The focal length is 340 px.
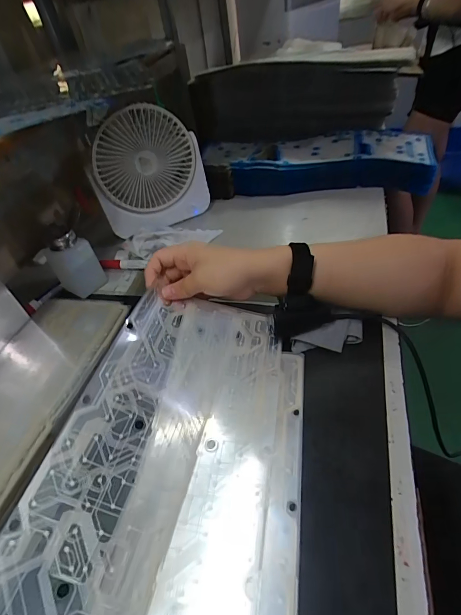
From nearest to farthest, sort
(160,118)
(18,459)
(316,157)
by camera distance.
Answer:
(18,459) → (160,118) → (316,157)

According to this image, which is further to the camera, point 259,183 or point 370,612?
point 259,183

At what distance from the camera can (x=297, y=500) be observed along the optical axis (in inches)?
11.27

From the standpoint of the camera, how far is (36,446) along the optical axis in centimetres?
32.3

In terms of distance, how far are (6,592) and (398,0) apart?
2.223m

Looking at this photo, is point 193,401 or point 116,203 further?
point 116,203

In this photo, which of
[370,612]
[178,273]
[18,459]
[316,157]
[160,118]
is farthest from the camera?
[316,157]

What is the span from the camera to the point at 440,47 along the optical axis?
1.325 meters

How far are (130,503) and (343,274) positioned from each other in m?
0.313

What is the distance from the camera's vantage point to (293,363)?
384mm

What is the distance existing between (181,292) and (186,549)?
0.826 ft

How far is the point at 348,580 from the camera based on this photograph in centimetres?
24.9

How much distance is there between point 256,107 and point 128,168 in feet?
1.324

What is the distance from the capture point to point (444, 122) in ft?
4.881

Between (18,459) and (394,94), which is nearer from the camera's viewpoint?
(18,459)

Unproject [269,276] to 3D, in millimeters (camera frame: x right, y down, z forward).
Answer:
(45, -35, 388)

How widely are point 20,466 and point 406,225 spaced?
189.8cm

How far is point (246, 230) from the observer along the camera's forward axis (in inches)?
23.98

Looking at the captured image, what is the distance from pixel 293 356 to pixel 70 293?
36.7 cm

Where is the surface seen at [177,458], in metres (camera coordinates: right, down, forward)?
(-0.050, 0.143, 0.320)

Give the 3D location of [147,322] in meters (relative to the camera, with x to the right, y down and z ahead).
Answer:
(-0.093, 0.016, 0.376)

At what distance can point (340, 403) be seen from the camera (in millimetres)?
347

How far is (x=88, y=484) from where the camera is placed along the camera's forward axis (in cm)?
28.3
